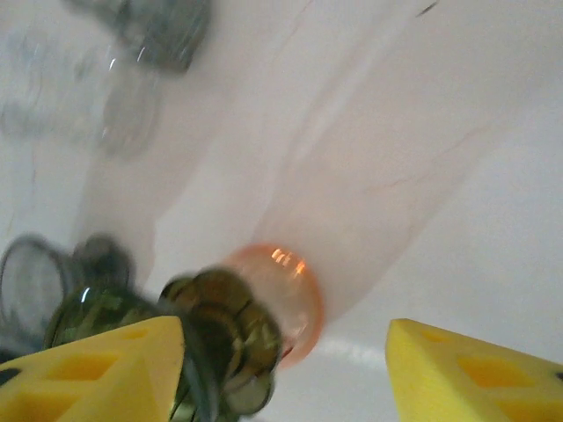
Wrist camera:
| distance from camera to the spot at column 161, row 340 | 8 centimeters. |
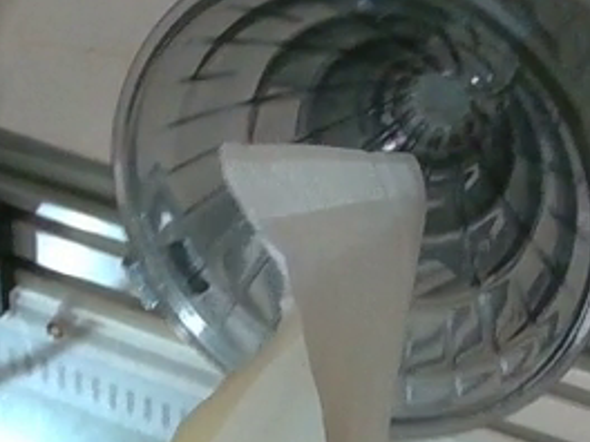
| distance from camera to the folded white paper coffee filter at column 336, row 286 | 11 centimeters. |
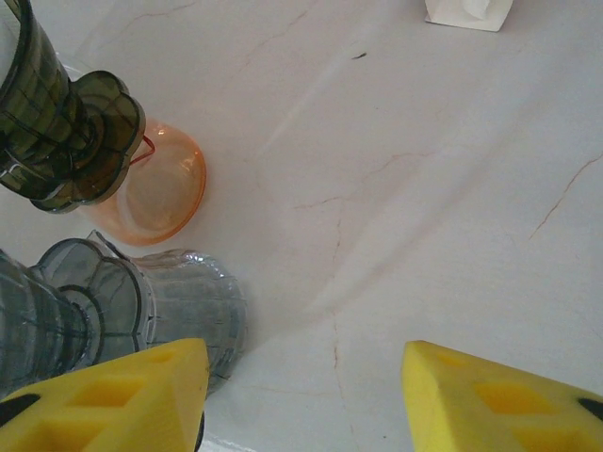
| distance from camera to the spot at column 439, row 234 | 25 centimeters. |
